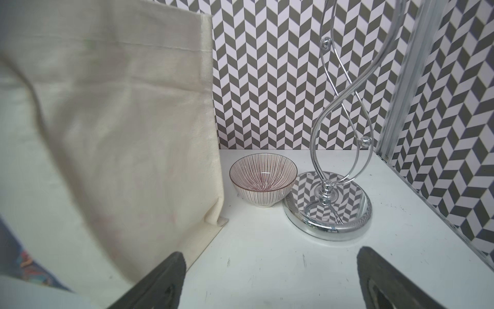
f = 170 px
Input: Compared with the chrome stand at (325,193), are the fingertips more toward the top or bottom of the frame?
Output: bottom
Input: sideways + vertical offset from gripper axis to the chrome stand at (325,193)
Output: 13.2 cm to the right, 10.5 cm down
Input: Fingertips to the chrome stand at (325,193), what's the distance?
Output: 25.1 cm
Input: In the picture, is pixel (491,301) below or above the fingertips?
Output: below
